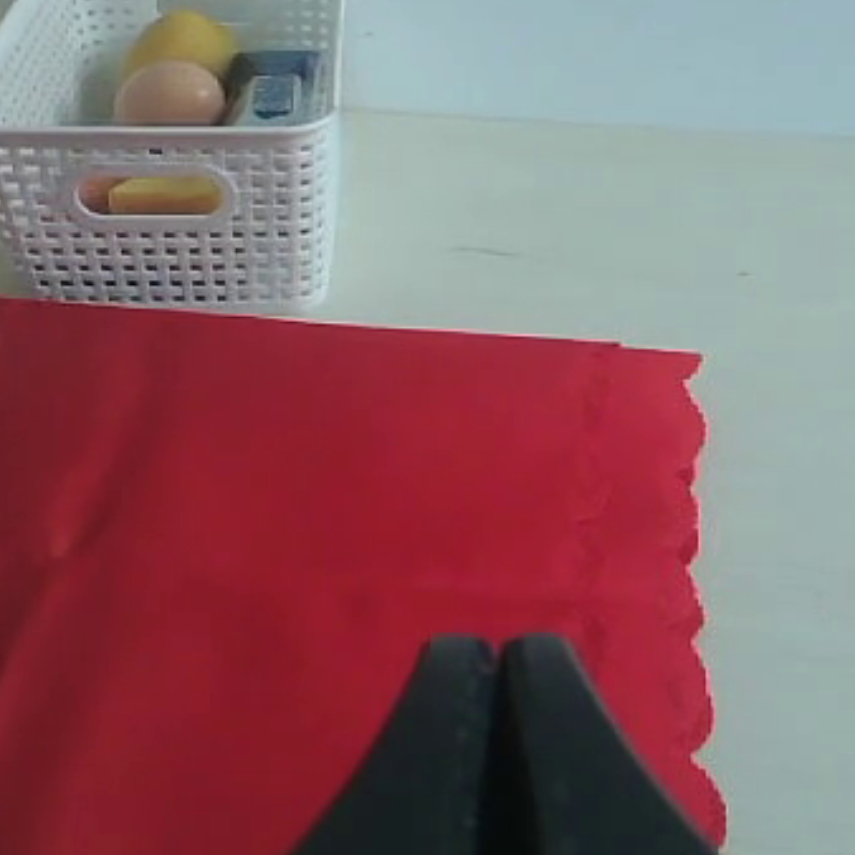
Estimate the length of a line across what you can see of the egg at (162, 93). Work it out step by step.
True size ≈ 4.7 cm
Endpoints: (120, 93), (221, 93)
Apparent size = 221 - 120 = 101 px
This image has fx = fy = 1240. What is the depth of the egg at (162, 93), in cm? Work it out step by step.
Depth = focal length * true size / apparent size = 1240 * 4.7 / 101 = 57.7 cm
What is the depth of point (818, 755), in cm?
35.9
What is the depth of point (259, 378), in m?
0.47
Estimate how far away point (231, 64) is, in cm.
62.2
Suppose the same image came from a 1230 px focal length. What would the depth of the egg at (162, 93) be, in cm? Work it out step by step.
Depth = focal length * true size / apparent size = 1230 * 4.7 / 101 = 57.2 cm
